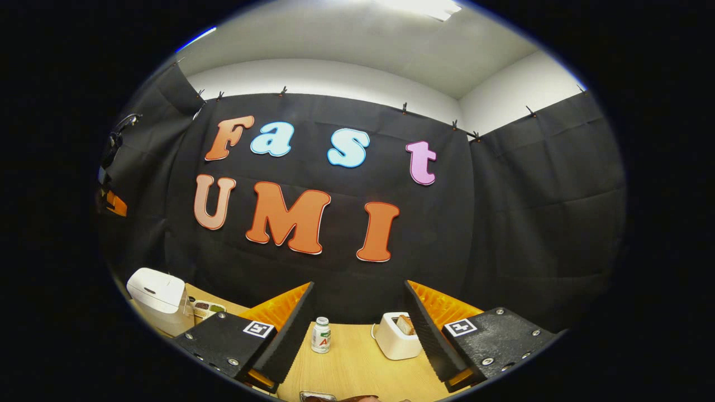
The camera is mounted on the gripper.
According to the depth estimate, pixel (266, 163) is thirty-one inches from the camera.
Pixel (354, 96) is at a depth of fifty-seven inches.
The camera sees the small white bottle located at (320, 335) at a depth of fifteen inches.
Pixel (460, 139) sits forty-four inches from the camera.
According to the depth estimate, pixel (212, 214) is twenty-seven inches from the camera.
